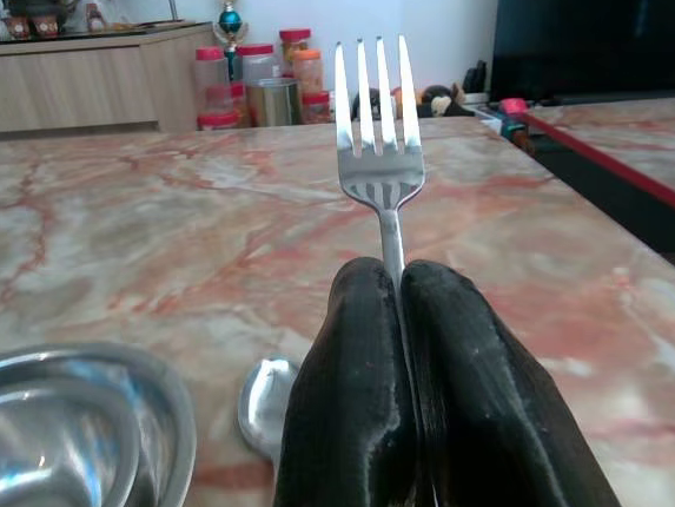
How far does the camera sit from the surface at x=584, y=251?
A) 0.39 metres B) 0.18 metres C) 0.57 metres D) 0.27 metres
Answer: A
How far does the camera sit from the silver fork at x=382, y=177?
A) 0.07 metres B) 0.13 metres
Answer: B
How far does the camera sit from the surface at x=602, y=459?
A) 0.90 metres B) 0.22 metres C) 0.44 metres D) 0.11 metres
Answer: B
